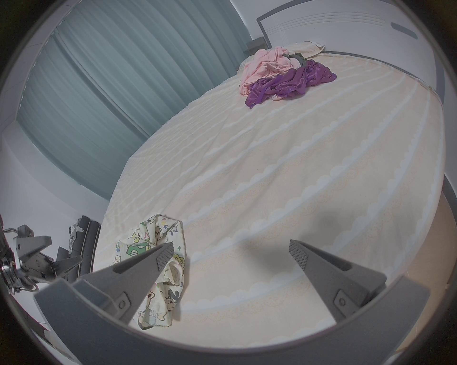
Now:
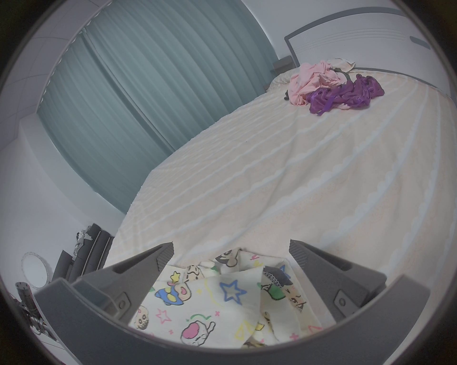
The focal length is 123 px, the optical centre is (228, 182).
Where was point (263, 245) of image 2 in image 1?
[173, 213]
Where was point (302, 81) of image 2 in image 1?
[249, 71]
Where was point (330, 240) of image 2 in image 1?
[203, 212]
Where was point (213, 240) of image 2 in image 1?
[154, 211]
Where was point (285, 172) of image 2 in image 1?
[199, 163]
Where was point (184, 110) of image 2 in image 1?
[156, 96]
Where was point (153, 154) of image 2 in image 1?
[129, 141]
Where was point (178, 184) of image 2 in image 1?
[144, 172]
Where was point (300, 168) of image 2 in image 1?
[208, 160]
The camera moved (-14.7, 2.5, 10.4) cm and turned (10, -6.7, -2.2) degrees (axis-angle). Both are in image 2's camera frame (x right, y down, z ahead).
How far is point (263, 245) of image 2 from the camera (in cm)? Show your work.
In image 1: (173, 213)
Lens distortion: too large to triangulate
Depth by eye: about 15.5 cm
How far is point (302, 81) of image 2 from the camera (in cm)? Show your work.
In image 1: (249, 71)
Lens distortion: too large to triangulate
Depth by eye: about 38.0 cm
